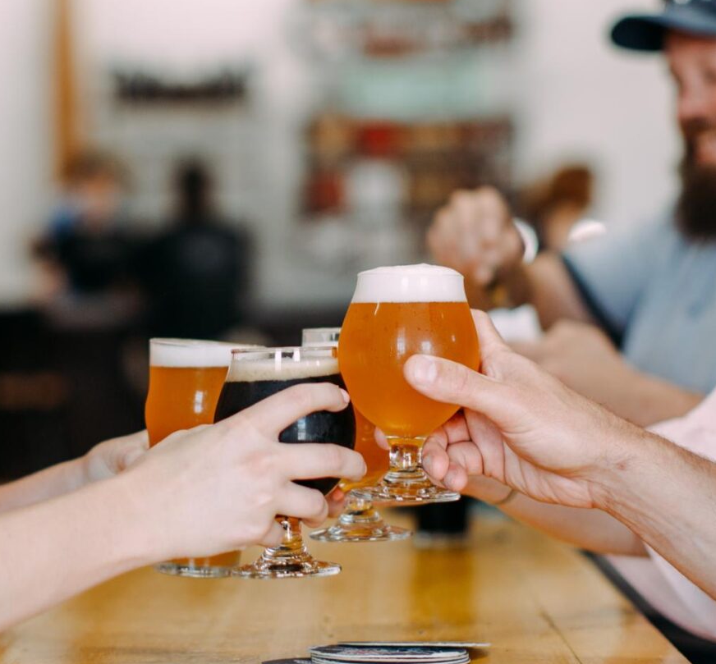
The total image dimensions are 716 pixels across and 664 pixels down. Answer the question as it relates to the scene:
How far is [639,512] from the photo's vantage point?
1.26 m

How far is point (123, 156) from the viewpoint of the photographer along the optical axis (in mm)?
6983

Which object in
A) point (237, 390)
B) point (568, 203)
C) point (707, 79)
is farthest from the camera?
point (568, 203)

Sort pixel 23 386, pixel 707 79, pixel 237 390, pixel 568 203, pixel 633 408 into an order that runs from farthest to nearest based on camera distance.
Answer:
pixel 23 386 > pixel 568 203 > pixel 707 79 > pixel 633 408 > pixel 237 390

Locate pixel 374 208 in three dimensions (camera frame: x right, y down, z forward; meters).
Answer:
(0.10, -0.76, 6.87)

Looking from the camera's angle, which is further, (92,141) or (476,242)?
(92,141)

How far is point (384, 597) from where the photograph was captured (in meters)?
1.53

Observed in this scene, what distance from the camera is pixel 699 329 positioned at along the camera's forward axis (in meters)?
2.33

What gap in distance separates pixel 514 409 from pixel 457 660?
0.26 metres

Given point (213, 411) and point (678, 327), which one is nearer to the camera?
point (213, 411)

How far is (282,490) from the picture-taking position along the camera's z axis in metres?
1.04

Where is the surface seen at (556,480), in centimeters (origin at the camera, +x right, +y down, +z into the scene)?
(23, 17, 130)

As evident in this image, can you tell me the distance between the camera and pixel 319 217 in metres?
6.90

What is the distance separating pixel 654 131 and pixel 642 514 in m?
6.13

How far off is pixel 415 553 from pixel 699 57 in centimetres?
139

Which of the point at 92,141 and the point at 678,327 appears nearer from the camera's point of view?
the point at 678,327

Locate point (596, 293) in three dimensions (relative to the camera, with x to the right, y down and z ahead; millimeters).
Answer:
(610, -99, 2878)

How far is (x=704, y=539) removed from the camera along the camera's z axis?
125 centimetres

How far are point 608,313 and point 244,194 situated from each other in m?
4.40

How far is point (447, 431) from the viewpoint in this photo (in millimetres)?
1384

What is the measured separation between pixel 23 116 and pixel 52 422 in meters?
2.04

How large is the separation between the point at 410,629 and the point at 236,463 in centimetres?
44

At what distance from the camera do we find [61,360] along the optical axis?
5.89 meters
